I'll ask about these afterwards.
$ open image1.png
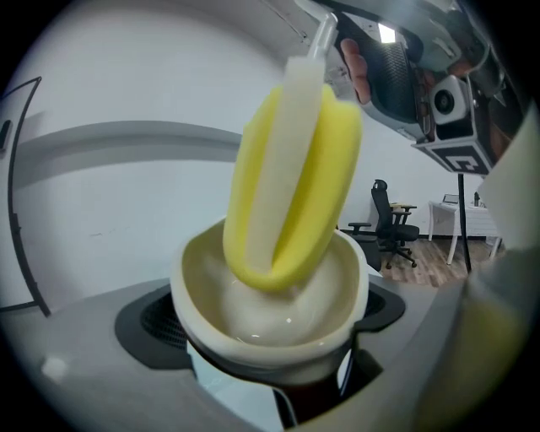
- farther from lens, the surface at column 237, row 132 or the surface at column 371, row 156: the surface at column 371, row 156
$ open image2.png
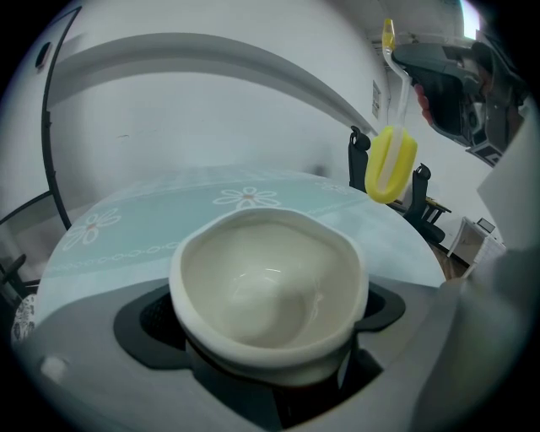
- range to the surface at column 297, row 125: 0.95 m
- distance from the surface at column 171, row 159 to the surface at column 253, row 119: 0.58 m
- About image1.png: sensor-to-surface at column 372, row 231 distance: 2.25 m
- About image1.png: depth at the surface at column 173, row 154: 0.64 m
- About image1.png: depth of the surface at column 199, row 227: 0.78 m
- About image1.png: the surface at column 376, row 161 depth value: 2.03 m
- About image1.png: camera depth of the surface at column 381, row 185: 1.53 m
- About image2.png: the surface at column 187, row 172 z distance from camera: 0.55 m
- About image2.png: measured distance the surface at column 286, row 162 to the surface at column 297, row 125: 0.33 m
